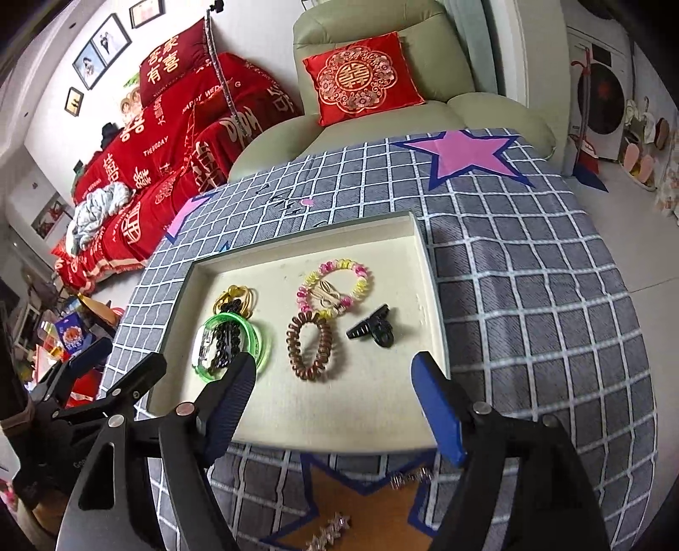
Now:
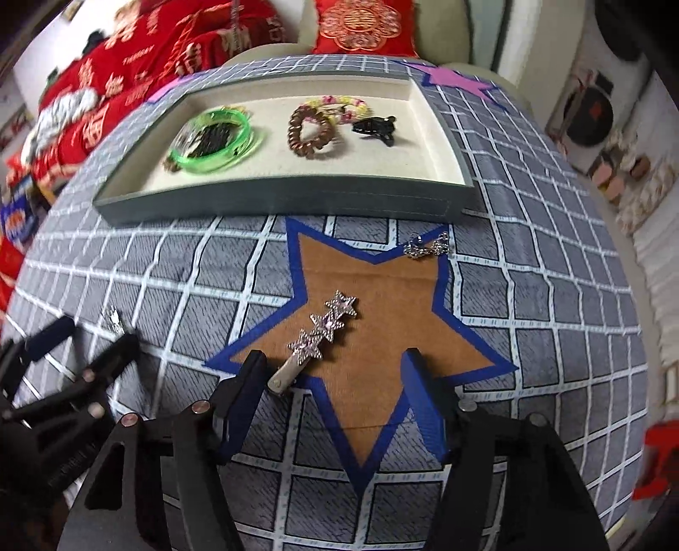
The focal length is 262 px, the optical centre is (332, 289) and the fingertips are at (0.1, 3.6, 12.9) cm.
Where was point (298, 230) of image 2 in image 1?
[309, 462]
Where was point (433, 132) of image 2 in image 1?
[431, 309]
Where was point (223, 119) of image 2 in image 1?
[231, 316]
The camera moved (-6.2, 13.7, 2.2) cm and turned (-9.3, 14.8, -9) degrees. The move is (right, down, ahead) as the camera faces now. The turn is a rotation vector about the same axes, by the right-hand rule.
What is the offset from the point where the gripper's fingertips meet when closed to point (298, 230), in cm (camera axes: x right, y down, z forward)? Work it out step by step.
Same point in image 1: (309, 462)
Lens distortion: too large to triangulate
Depth ≈ 15.8 cm
Right of the camera = (x − centre x) × depth / focal length = (298 − 332) × 15.8 / 262 = -2.1 cm
Down from the camera = (y − centre y) × depth / focal length = (230 − 289) × 15.8 / 262 = -3.6 cm
Offset = (right, down, depth) − fingertips = (-2.1, -3.6, 15.8) − (0.1, 3.6, 12.9) = (-2.2, -7.2, 2.9) cm
Would closing now pinch that exact spot? no
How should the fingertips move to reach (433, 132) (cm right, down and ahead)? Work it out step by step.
Same point in image 1: (431, 309)
Lens distortion: too large to triangulate
Depth ≈ 18.3 cm
Right of the camera ≈ 8.7 cm
Down from the camera ≈ -13.6 cm
Offset = (right, down, depth) − fingertips = (8.7, -13.6, 18.3) − (0.1, 3.6, 12.9) = (8.6, -17.2, 5.4) cm
Would closing now pinch that exact spot? no
